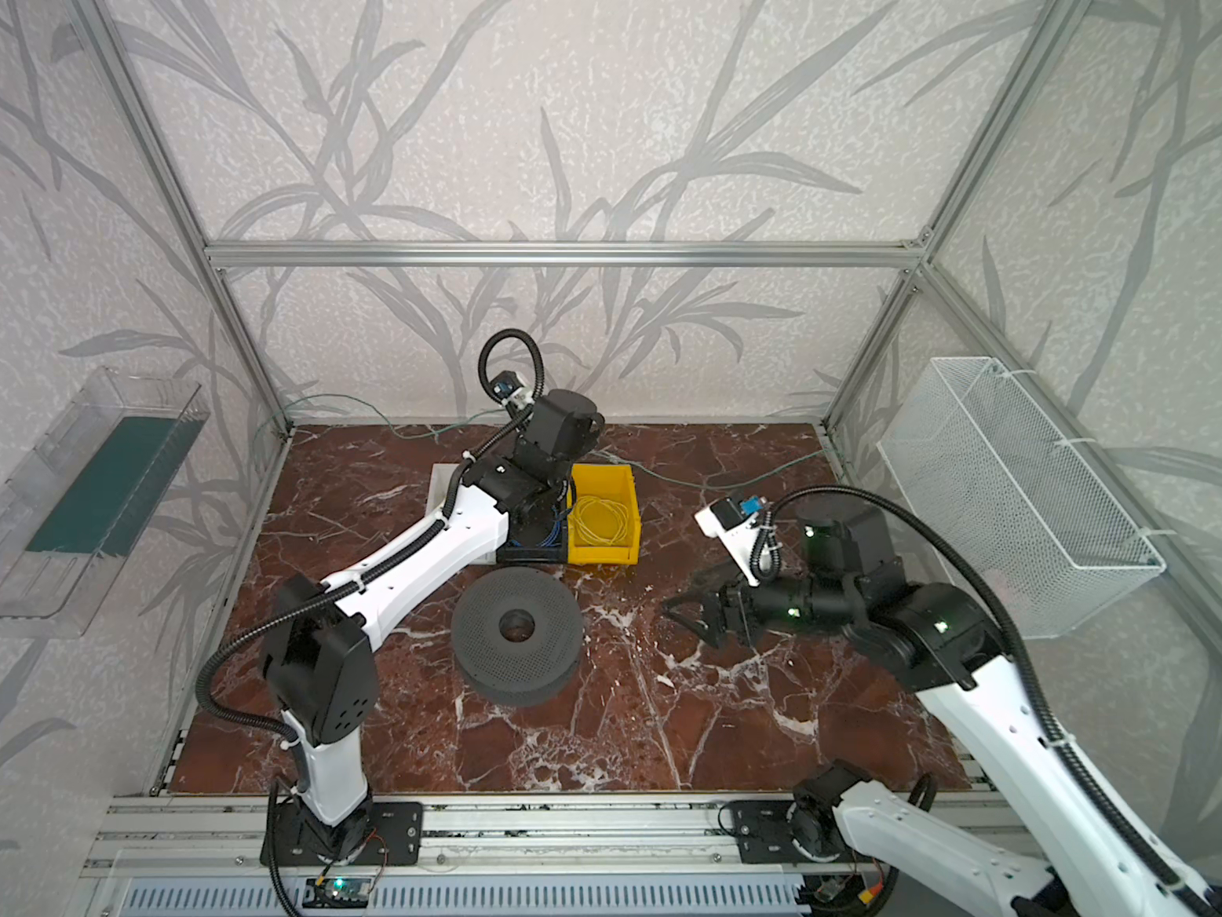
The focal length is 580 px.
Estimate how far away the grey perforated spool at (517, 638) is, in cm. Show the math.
Physical span ≈ 19.4 cm
Opposite edges: (452, 638), (582, 638)
Span in the image = 582 - 452 = 130 px
Distance from the camera = focal length · physical span / span in the image = 580 · 19.4 / 130 = 86.6 cm
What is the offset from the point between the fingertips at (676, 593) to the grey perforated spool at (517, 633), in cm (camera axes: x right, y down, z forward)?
-19.1, 12.0, 26.4
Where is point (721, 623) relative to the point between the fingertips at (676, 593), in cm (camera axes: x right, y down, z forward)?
2.1, 1.0, -9.5
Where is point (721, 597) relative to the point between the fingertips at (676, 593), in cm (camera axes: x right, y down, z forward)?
1.9, -1.7, -10.1
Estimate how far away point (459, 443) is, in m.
1.209
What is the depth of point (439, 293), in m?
1.048
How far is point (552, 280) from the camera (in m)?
1.033
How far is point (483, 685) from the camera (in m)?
0.821
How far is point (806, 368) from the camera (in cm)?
118.7
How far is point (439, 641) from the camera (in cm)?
92.7
